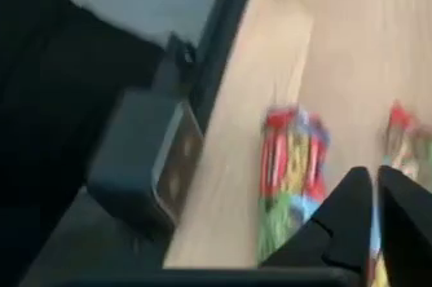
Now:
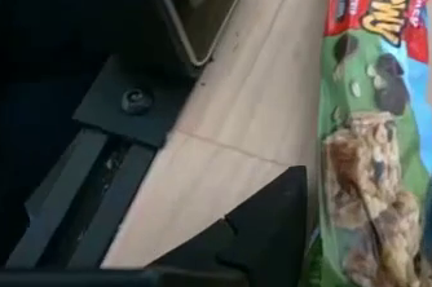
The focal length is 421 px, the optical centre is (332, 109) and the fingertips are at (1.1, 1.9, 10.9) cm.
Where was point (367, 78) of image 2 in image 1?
[284, 220]
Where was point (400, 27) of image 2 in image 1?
[302, 185]
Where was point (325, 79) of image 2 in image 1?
[262, 223]
